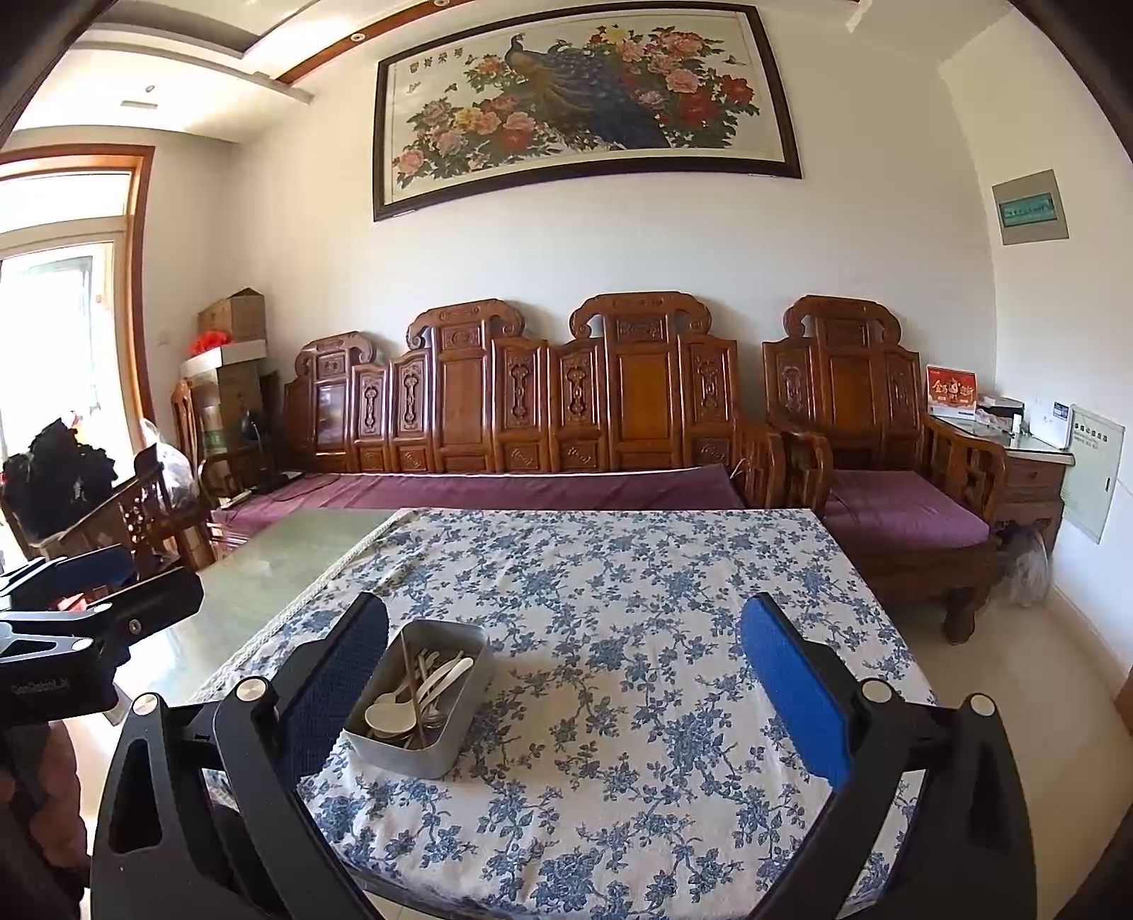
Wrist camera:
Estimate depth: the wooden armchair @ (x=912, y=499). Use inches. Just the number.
41
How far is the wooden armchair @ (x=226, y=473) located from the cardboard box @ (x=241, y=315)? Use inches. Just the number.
34
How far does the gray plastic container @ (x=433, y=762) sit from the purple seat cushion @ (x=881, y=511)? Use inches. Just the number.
48
